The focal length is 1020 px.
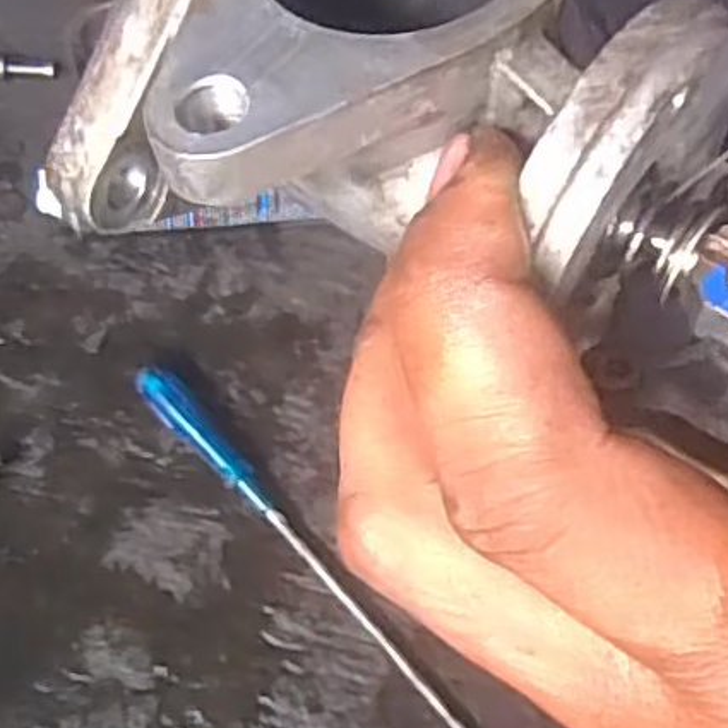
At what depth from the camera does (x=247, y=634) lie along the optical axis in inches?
24.98

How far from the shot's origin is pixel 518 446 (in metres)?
0.122

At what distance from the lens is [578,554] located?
0.404 feet

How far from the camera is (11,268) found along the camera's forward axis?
73.8cm

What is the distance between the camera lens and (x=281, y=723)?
0.612m

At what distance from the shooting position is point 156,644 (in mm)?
625

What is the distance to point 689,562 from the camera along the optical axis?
125 mm

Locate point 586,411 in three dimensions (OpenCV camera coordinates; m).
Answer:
(0.025, 0.005, 0.125)

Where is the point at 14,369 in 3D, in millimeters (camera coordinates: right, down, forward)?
(-251, 4, 702)

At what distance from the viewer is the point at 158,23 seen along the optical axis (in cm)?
15.6

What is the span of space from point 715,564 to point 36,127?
30.70 inches

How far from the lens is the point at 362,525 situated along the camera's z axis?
15.6 centimetres

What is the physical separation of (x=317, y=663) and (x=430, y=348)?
0.533m

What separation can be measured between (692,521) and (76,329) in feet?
2.125

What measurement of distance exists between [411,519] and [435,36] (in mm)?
69

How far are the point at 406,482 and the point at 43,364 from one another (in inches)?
23.56

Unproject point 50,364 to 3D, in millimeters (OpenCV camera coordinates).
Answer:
(-226, 0, 707)
